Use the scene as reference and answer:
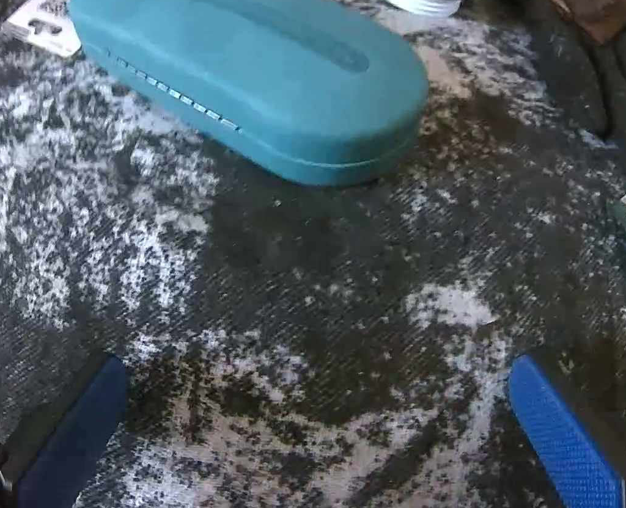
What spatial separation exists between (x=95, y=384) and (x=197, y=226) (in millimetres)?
60

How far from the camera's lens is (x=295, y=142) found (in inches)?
4.92

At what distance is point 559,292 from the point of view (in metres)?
0.128

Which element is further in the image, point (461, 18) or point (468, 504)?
point (461, 18)

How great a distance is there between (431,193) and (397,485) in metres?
0.091

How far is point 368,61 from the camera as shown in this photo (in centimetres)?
13.0

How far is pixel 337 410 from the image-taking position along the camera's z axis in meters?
0.111

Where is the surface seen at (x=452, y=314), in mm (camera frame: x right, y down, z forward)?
(39, 18, 124)

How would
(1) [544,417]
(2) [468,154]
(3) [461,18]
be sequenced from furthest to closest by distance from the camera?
1. (3) [461,18]
2. (2) [468,154]
3. (1) [544,417]

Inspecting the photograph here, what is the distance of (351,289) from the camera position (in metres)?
0.127

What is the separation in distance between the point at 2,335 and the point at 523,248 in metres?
0.166

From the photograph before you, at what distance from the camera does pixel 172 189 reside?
141mm

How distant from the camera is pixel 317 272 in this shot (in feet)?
0.422

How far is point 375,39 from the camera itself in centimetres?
13.6

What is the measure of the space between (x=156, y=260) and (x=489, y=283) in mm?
99

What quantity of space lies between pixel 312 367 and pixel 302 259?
0.032 metres

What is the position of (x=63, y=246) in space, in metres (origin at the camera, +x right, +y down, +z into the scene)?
(-0.079, -0.001, 0.129)

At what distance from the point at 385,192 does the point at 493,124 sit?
59 mm

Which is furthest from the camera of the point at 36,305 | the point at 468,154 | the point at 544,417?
the point at 468,154

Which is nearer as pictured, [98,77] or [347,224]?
[347,224]

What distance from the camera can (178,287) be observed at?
0.125 m

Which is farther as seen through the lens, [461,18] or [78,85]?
[461,18]

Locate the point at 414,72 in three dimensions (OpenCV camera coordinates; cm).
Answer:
(3.2, -5.8, 13.4)
